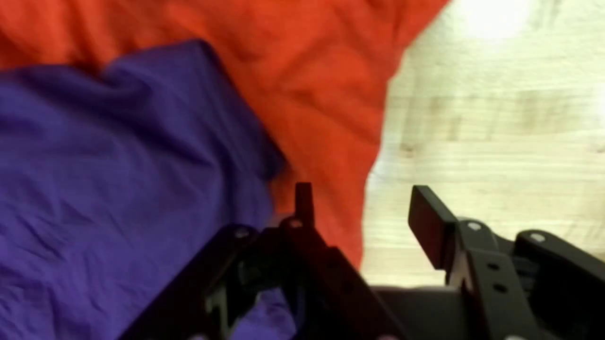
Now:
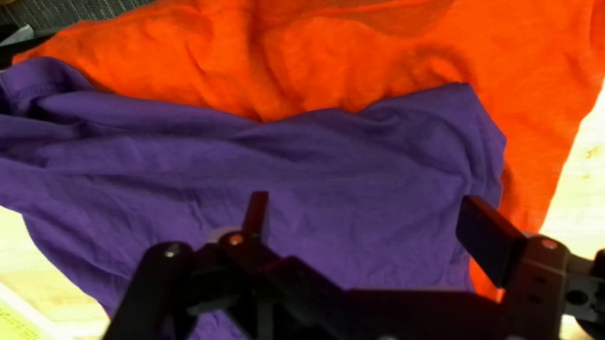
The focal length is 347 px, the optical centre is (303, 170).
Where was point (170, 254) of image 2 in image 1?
on the gripper
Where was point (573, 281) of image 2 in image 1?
on the gripper
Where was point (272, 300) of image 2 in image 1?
on the gripper
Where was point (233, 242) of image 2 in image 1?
on the gripper
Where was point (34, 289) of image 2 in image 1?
out of view
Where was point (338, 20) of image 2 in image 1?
out of view
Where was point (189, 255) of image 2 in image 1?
on the gripper
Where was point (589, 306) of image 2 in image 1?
on the gripper
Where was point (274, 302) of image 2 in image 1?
on the gripper
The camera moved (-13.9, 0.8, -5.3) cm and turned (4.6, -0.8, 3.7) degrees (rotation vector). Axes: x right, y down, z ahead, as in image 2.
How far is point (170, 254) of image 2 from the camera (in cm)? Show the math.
Same point in image 1: it moves with the camera, so can't triangulate
Depth by eye ~ 10.2 cm
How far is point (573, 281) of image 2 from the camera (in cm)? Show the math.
Same point in image 1: it moves with the camera, so can't triangulate
Depth by eye ~ 10.9 cm
